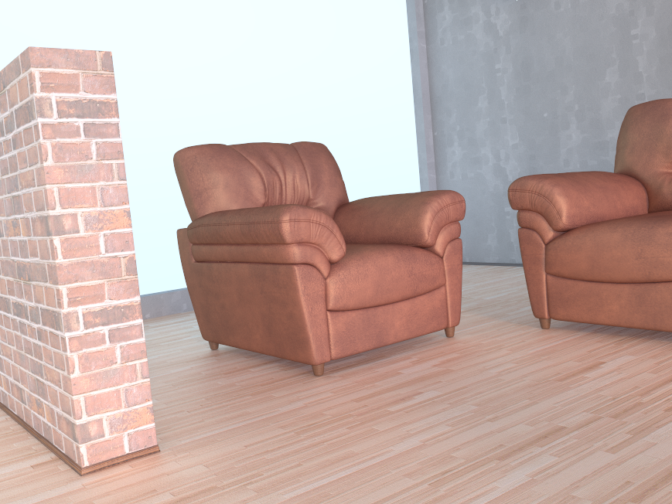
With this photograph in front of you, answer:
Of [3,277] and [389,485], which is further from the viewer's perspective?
[3,277]

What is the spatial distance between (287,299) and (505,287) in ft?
6.73

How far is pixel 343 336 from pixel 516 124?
3026 mm

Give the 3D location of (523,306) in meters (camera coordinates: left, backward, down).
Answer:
(-0.95, -3.46, 0.28)

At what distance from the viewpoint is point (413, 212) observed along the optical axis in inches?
111

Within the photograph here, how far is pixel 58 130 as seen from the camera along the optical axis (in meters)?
1.68

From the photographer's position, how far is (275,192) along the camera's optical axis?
3.08 m

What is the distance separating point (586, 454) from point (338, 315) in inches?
43.6

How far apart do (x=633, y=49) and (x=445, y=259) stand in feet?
7.62

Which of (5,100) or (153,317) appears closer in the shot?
(5,100)

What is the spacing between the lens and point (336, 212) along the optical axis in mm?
3276

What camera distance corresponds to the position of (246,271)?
262 cm

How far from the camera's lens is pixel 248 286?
8.63 ft

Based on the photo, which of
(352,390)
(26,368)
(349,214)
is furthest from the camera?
(349,214)

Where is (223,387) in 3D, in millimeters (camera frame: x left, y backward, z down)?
(401, -2437, 482)

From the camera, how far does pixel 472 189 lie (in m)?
5.34

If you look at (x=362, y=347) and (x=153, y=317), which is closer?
(x=362, y=347)

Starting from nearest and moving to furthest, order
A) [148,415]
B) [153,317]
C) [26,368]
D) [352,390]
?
[148,415]
[26,368]
[352,390]
[153,317]

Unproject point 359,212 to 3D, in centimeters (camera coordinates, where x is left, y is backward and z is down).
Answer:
(-11, -312, -18)

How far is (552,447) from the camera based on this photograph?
163cm

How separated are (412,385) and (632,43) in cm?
304

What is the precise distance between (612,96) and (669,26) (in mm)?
512

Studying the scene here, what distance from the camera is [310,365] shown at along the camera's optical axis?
8.68ft
